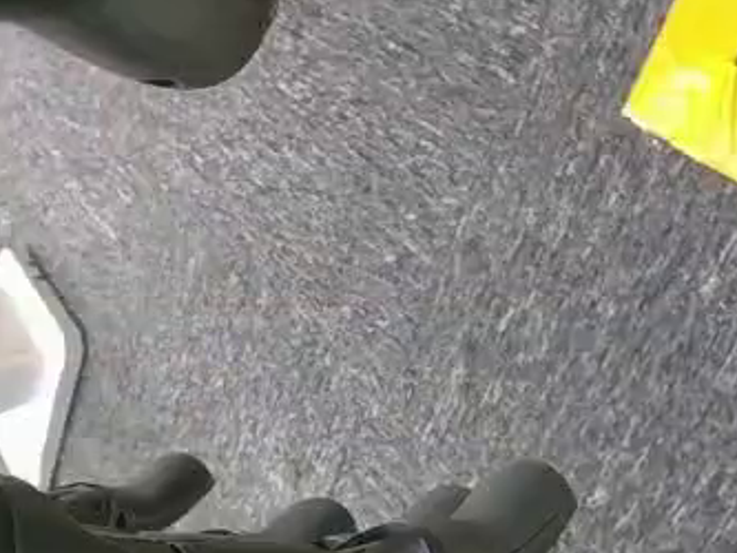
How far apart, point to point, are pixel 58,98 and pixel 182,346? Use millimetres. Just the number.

399

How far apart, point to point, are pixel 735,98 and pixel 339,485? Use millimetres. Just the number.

469

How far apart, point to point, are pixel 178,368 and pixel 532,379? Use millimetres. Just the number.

478

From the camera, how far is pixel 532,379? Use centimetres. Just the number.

70.8

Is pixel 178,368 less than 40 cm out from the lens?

no

